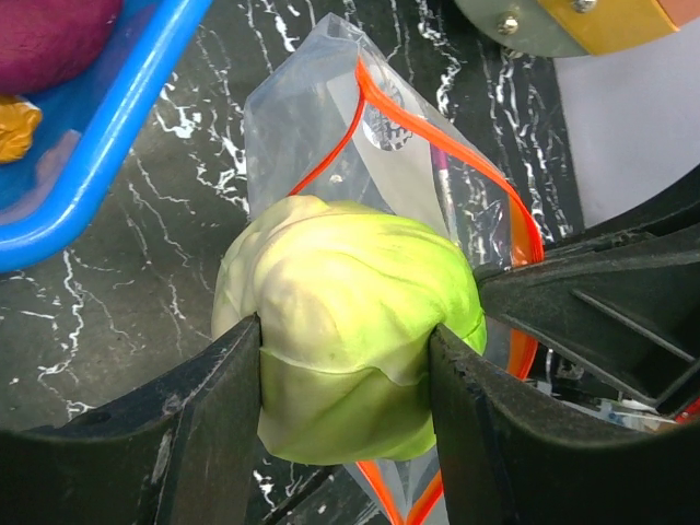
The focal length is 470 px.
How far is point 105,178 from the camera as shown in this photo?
200 mm

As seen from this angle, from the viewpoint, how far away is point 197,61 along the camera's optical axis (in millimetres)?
346

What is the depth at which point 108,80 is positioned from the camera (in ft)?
0.707

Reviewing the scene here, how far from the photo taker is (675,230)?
174mm

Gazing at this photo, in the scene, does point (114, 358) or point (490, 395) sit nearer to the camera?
point (490, 395)

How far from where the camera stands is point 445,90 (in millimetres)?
511

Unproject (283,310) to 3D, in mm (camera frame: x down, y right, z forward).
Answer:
(13, -18, 126)

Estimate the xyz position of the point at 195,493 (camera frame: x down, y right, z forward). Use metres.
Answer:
(0.036, -0.024, 0.073)

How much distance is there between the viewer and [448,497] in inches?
3.87

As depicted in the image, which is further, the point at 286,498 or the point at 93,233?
the point at 286,498

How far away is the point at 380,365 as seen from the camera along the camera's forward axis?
0.127 meters

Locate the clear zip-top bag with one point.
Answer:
[411, 186]

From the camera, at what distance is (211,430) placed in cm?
8.2

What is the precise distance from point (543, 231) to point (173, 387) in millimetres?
638

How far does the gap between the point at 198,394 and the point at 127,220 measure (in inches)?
10.78

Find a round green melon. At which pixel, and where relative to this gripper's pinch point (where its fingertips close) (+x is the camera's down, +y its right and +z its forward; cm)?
(346, 318), offset (-0.5, 0.0, -2.5)

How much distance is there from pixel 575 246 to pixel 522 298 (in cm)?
2.9

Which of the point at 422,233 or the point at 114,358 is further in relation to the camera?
the point at 114,358

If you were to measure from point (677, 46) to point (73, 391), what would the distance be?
2.411 feet
